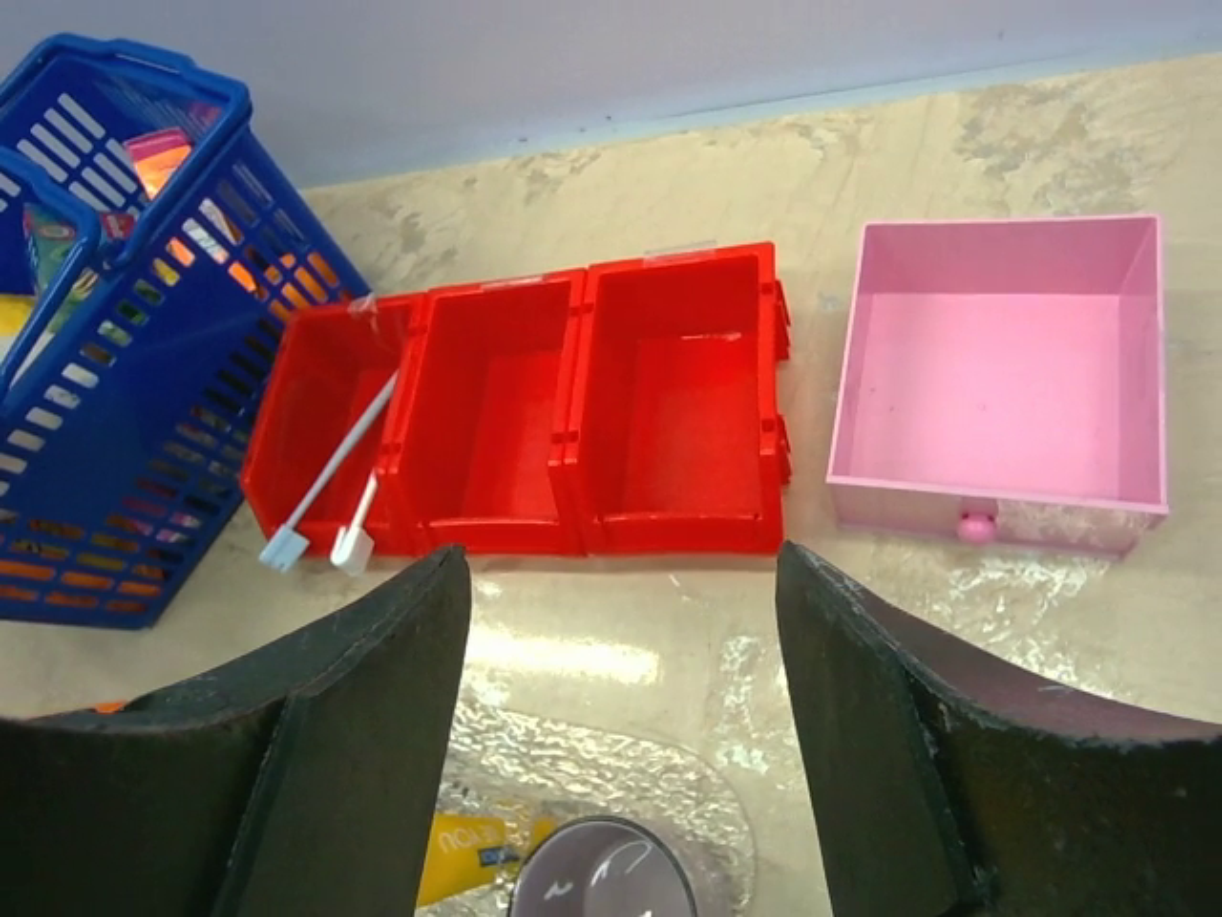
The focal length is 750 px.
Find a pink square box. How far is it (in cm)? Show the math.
Position in the image: (1003, 363)
Edges: (991, 223), (998, 542)
Span in pixels = √((998 - 991)² + (542 - 223)²) = 319 px
Real span ≈ 18.2 cm
Depth = focal length × real span / span in pixels = 750 × 18.2 / 319 = 42.8 cm
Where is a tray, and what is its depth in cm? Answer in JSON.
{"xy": [631, 774], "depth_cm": 42.9}
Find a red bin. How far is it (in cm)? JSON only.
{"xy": [678, 516], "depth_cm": 43.4}
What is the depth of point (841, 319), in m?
0.501
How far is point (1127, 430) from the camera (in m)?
0.398
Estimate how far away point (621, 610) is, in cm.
47.1
